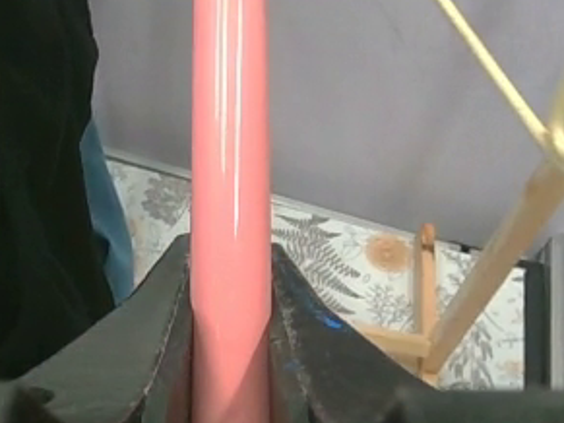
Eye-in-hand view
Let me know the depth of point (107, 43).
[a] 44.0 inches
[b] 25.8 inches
[b] 25.8 inches
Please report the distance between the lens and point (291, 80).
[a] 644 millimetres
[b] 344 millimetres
[a] 644 millimetres
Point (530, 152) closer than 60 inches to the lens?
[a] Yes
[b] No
[a] Yes
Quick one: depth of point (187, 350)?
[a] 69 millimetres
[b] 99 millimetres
[b] 99 millimetres
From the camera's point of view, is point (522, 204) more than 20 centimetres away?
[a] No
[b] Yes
[b] Yes
